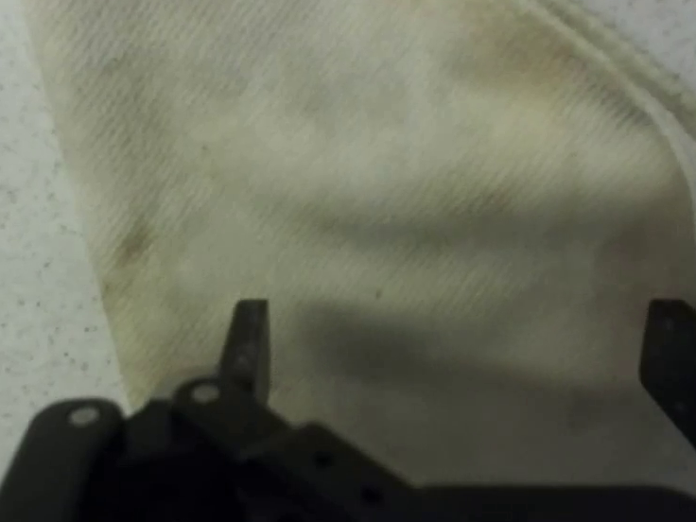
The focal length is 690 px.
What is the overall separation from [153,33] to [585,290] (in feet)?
0.42

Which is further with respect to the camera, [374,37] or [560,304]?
[560,304]

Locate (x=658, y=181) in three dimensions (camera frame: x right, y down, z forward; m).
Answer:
(0.075, -0.020, 0.171)

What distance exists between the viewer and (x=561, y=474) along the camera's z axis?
0.20 metres

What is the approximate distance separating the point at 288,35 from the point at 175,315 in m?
0.08

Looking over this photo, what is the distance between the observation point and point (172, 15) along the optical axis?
0.540ft

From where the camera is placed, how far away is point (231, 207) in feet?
0.59

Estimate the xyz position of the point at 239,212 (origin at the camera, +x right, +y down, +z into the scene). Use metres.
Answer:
(-0.028, -0.013, 0.180)

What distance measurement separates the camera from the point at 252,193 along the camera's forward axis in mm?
178

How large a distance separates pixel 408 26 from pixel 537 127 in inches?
1.54

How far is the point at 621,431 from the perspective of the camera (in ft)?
0.64

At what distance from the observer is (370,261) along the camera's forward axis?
0.18 metres

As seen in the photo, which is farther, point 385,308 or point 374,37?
point 385,308

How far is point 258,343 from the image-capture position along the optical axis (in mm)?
135

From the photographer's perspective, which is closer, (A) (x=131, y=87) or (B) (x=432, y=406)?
(A) (x=131, y=87)

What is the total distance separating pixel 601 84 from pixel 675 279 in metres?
0.05

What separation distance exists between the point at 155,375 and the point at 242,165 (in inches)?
2.59

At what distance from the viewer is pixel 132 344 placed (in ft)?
0.63

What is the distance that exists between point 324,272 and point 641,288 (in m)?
0.08

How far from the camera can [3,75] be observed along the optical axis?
0.580 ft

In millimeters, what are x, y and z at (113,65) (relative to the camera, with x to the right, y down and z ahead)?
(-58, -49, 169)
